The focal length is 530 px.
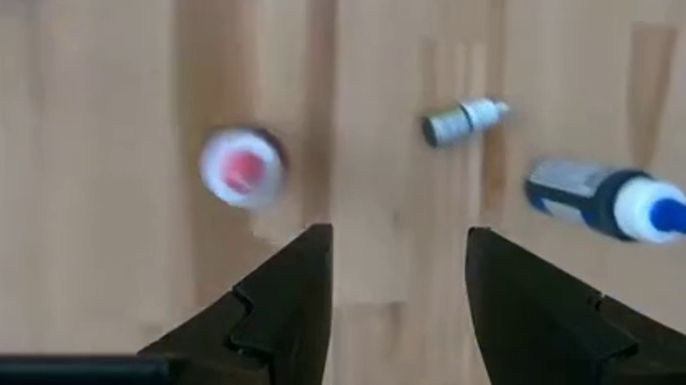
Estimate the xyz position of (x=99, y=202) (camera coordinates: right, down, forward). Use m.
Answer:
(-0.130, 0.005, 0.285)

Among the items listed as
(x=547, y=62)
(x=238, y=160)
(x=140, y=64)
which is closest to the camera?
(x=238, y=160)

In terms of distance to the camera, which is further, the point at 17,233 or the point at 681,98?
the point at 681,98

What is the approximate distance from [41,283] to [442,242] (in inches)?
8.79

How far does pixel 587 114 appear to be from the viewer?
0.322m

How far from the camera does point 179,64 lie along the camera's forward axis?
28.2 centimetres

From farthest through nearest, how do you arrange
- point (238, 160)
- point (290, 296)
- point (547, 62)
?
1. point (547, 62)
2. point (238, 160)
3. point (290, 296)

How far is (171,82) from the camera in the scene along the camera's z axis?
282mm

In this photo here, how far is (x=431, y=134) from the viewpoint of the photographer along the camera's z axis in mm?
307

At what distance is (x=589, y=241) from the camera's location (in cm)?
33.4

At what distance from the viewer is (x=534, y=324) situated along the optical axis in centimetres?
7.4

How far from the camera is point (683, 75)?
0.329 metres

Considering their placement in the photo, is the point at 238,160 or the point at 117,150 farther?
the point at 117,150

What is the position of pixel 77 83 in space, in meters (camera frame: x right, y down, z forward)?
(-0.139, -0.057, 0.276)

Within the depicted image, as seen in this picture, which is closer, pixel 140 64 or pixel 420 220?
pixel 140 64

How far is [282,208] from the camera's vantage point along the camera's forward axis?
0.300m

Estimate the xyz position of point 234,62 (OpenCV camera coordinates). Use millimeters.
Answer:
(-59, -71, 286)

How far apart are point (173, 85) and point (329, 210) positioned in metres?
0.110

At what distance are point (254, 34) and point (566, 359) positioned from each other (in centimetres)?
25.6

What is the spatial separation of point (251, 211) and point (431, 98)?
12.3 centimetres

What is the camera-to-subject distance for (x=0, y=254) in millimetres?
281

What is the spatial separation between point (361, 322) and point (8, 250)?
0.195m
